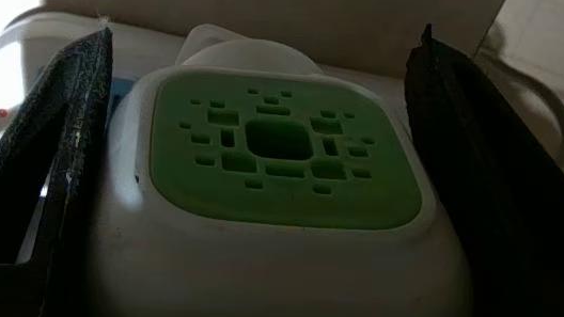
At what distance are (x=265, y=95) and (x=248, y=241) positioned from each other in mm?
26

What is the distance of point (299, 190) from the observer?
8.6 cm

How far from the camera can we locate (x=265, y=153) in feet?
0.311

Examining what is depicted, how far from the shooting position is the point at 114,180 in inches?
3.34

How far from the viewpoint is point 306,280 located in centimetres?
7.9

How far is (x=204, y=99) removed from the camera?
95 mm

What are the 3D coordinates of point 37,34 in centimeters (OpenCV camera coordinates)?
(-7.5, -3.8, 20.3)

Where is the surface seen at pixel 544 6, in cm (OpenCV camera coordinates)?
(37.3, -21.9, 102.5)

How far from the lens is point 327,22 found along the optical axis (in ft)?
0.766

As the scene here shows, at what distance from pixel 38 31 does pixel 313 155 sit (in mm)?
144

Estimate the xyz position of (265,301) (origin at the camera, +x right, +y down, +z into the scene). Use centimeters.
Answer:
(-0.2, 1.5, 7.8)

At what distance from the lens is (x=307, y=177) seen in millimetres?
87

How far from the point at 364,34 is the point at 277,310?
0.172 m

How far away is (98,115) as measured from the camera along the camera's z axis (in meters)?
0.102

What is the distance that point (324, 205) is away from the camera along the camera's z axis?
0.279 ft

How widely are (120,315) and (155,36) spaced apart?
0.147 meters
